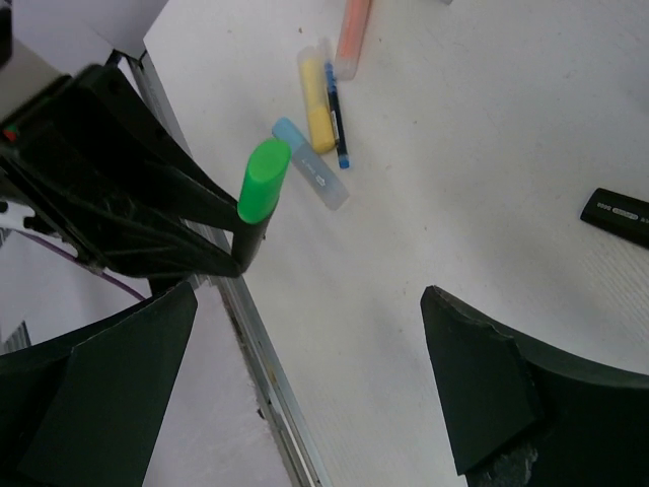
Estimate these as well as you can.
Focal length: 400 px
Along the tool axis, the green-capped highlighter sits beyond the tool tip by 4.0 centimetres.
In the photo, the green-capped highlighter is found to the left of the gripper.
